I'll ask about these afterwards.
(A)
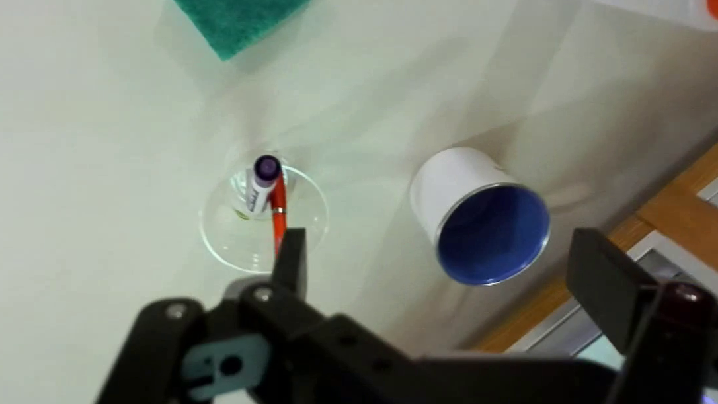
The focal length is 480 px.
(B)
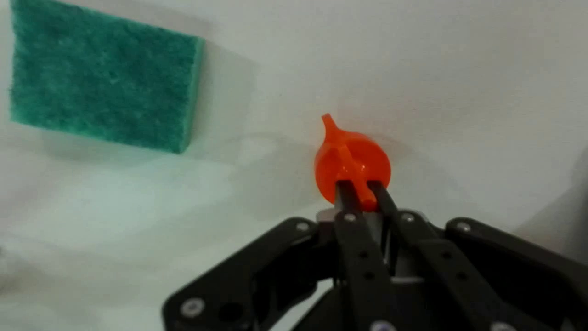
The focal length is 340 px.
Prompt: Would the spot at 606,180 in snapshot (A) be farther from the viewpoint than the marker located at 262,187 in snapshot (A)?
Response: Yes.

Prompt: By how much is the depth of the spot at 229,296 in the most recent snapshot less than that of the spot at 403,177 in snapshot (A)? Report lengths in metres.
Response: 0.363

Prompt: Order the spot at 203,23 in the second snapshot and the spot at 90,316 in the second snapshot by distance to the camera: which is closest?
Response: spot at 203,23 in the second snapshot

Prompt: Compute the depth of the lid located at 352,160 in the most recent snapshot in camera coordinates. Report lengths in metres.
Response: 0.179

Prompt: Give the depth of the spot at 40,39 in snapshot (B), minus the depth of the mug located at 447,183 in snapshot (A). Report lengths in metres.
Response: -0.242

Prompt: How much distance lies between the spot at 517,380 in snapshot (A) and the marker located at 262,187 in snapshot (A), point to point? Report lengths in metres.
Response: 0.266

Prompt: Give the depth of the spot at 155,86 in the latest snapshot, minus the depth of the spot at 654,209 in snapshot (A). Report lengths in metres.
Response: -0.247

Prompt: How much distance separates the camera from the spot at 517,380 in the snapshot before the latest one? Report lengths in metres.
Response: 0.091

